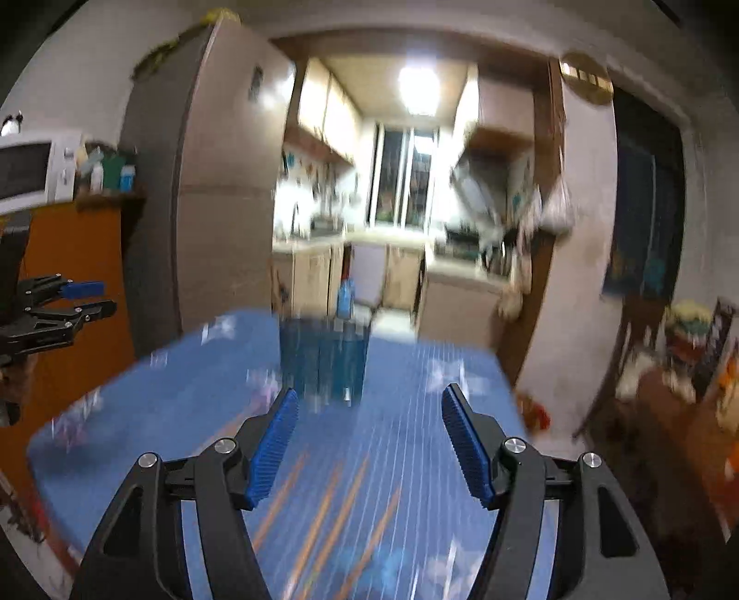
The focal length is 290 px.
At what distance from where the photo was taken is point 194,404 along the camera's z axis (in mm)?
402

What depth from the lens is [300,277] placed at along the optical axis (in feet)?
6.01

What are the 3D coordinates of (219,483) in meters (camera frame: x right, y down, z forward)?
(-0.039, 0.044, 0.057)

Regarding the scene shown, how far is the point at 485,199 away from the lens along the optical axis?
1874 millimetres

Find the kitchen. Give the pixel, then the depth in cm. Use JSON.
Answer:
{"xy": [397, 222], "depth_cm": 341.9}

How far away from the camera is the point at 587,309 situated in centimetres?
114.4

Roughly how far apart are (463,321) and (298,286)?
41.94 inches

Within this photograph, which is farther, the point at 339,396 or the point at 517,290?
the point at 517,290

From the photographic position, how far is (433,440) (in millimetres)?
404

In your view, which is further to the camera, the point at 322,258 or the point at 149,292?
the point at 322,258

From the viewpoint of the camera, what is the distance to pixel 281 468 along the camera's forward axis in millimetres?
320

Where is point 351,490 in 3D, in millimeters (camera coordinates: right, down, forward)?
(-21, 218, 303)

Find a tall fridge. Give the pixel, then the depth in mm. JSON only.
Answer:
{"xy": [217, 194], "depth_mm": 839}

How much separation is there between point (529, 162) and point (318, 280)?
5.666ft

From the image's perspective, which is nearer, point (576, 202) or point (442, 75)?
point (576, 202)

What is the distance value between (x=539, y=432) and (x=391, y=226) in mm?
2924

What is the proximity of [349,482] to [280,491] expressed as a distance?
0.09 metres

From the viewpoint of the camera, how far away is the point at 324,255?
7.162ft

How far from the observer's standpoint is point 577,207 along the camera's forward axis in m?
1.01
